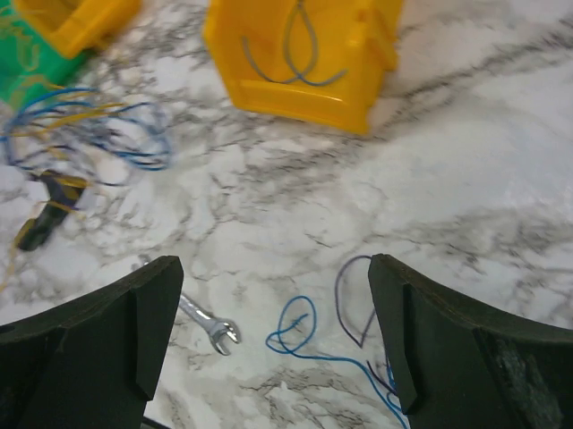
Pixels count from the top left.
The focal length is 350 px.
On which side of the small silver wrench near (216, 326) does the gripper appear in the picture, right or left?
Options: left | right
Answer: right
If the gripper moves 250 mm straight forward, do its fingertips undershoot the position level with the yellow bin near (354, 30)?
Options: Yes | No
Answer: No
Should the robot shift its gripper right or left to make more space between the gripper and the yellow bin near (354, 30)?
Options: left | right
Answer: left
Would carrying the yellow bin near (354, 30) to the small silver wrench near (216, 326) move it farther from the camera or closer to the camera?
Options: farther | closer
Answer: farther
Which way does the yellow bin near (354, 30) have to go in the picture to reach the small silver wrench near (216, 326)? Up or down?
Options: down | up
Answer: down
